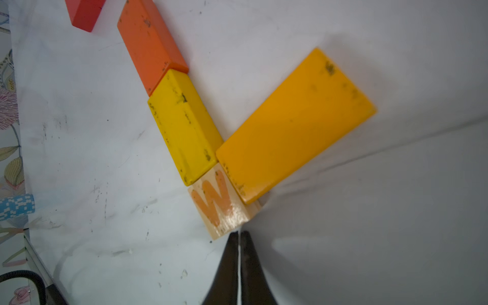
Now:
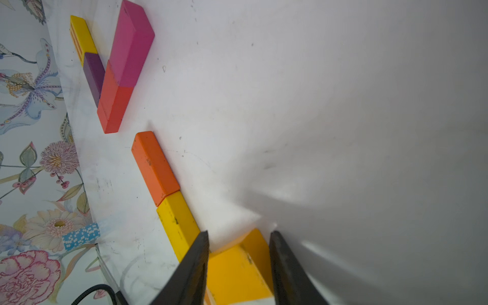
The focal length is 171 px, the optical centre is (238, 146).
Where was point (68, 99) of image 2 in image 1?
[17, 23]
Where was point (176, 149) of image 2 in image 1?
[191, 6]
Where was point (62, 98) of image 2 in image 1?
[6, 31]
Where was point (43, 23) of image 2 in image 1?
out of view
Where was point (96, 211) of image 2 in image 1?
[35, 175]
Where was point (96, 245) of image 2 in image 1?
[26, 230]
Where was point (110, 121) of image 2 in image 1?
[85, 1]
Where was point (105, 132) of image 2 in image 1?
[73, 24]
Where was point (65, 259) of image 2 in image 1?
out of view
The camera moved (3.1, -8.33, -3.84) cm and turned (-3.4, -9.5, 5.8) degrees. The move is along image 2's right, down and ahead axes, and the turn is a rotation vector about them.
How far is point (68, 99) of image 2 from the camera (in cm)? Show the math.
Same point in image 1: (17, 23)
Lens distortion: small, but non-square pixels can throw off triangulation
Depth by eye ≈ 38.9 cm
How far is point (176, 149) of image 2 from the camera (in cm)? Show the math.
Same point in image 1: (191, 6)
Lens distortion: small, but non-square pixels can throw off triangulation
Depth by eye ≈ 13.9 cm
